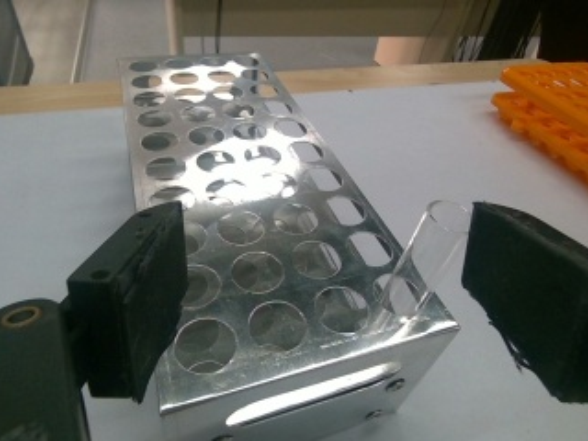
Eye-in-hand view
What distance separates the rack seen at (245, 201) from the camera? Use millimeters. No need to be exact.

174 mm

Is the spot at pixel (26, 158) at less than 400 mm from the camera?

Yes

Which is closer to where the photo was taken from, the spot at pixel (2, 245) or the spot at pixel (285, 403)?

The spot at pixel (285, 403)

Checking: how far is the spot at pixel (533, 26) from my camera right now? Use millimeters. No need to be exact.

1350 mm

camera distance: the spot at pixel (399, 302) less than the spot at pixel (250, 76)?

Yes

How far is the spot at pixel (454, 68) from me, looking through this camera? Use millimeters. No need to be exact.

567 mm

